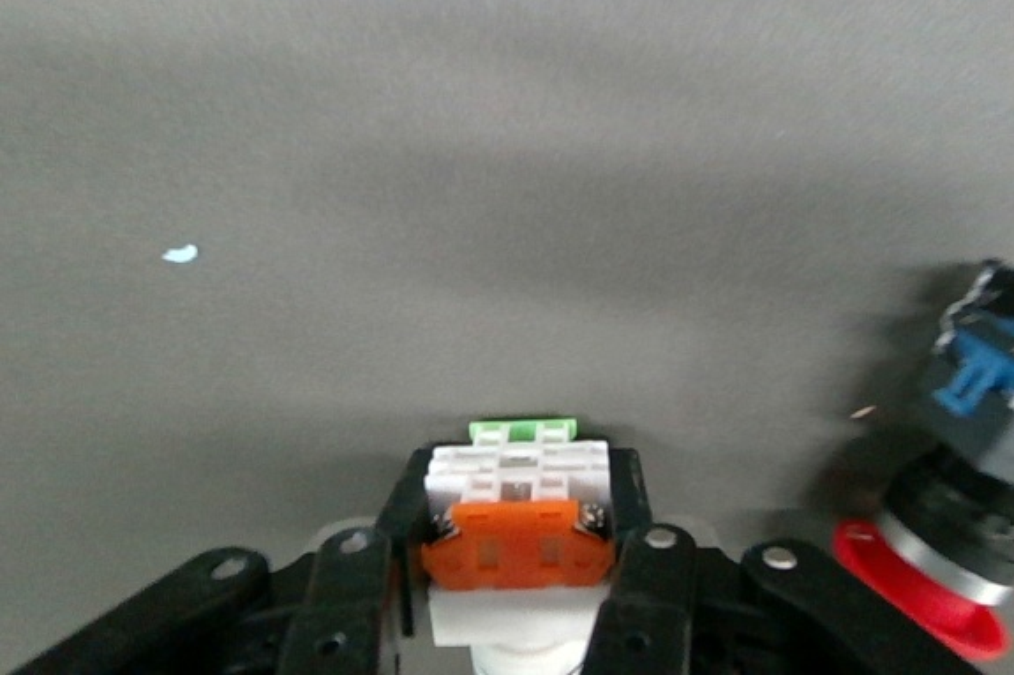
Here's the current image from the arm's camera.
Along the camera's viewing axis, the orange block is 127 millimetres out.
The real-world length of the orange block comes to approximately 35 millimetres.
